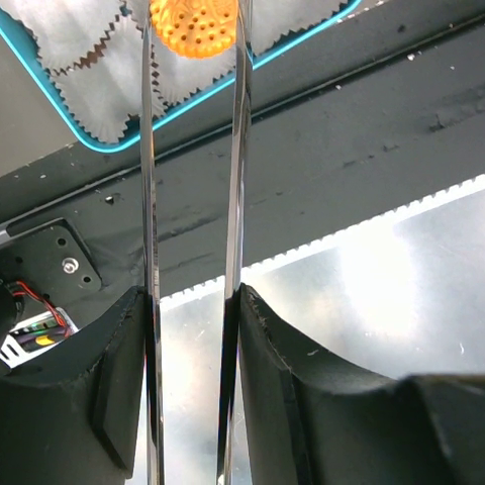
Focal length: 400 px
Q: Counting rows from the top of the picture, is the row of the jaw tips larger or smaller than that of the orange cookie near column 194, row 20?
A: The row number is larger for the jaw tips.
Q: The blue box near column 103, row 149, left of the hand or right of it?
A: It's left for the blue box near column 103, row 149.
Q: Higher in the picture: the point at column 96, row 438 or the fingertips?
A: The fingertips are higher in the picture.
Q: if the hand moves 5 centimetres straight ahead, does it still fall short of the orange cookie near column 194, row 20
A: yep
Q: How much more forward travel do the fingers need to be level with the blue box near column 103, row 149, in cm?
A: 11.3 centimetres.
